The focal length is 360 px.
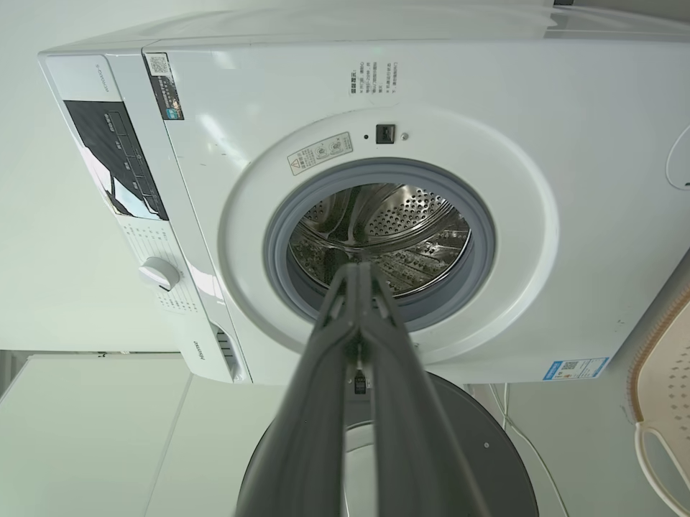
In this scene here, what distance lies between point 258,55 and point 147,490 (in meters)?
1.411

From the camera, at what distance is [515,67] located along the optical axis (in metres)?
0.347

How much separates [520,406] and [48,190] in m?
1.723

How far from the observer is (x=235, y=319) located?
603mm

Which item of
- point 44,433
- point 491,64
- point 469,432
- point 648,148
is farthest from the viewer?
point 44,433

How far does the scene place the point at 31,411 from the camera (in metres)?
1.492

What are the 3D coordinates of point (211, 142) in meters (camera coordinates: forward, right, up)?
(0.404, -0.151, 0.131)

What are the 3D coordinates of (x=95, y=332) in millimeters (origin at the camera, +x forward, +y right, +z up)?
(1666, -1156, -342)

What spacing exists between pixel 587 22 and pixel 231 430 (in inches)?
58.45

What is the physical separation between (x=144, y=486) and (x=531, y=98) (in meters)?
1.530

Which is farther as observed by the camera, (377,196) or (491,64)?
(377,196)

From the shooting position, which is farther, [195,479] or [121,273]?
[121,273]

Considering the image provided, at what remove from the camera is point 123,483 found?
1.216 m

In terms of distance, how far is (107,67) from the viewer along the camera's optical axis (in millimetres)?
362

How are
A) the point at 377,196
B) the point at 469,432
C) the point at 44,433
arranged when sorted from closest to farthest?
the point at 469,432 → the point at 377,196 → the point at 44,433

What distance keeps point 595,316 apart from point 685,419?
0.189 m

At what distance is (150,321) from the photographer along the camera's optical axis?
62.26 inches

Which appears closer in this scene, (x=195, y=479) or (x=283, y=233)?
(x=283, y=233)

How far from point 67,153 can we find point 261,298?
0.970 m

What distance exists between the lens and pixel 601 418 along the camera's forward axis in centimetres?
74.9

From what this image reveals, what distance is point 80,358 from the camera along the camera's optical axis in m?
1.734

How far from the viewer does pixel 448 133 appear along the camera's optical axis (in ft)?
1.341

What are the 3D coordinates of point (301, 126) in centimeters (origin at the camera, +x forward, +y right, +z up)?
(38.9, -4.8, 14.4)
